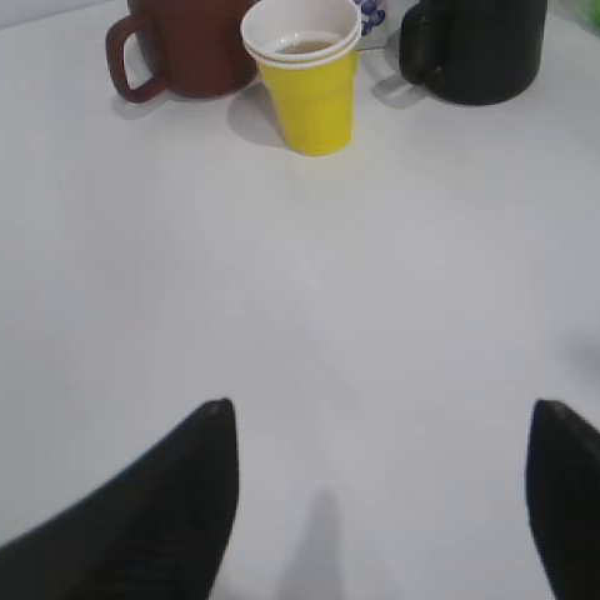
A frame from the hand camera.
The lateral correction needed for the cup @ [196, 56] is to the left.
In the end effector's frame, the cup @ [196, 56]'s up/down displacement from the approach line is 0.066 m up.
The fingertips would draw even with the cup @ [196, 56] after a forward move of 0.353 m.
